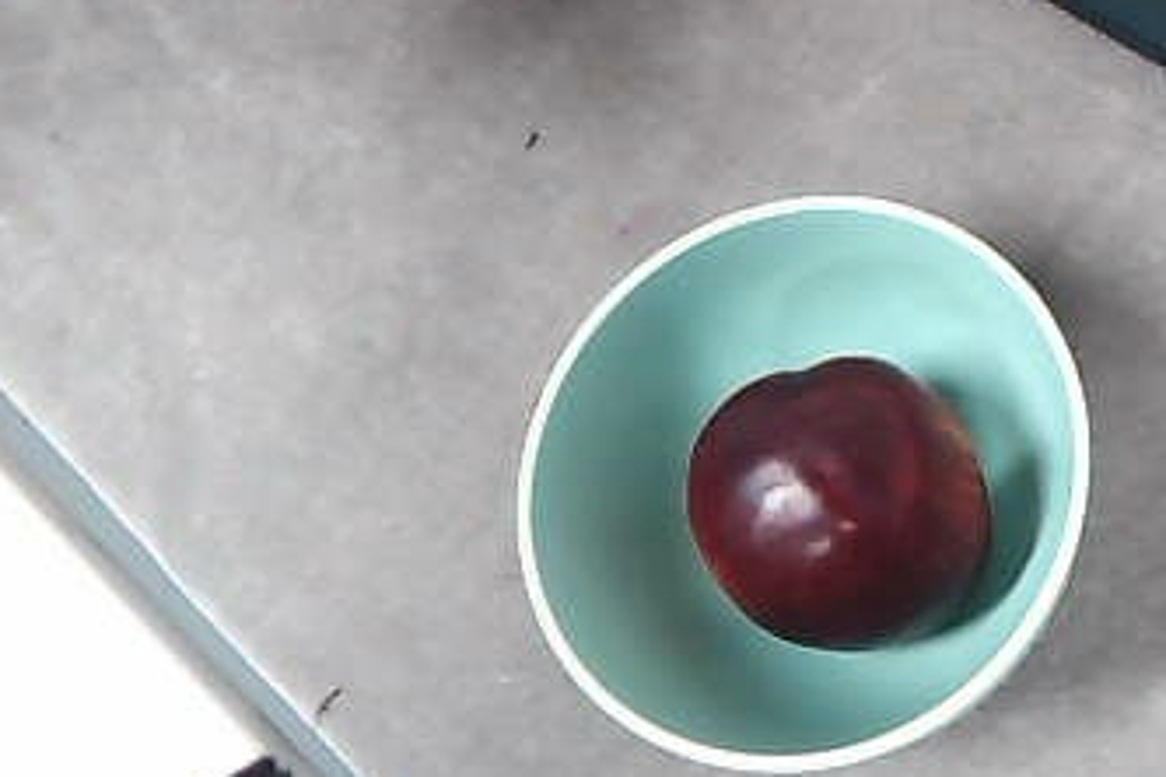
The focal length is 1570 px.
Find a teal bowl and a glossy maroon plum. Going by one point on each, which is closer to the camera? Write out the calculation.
Teal bowl: pixel (782, 288), depth ≈ 35.5 cm
Glossy maroon plum: pixel (835, 491), depth ≈ 30.1 cm
Comparison: 30.1 < 35.5
Closer: glossy maroon plum
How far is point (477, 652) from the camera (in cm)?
38.5
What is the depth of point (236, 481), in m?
0.42
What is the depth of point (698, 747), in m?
0.30
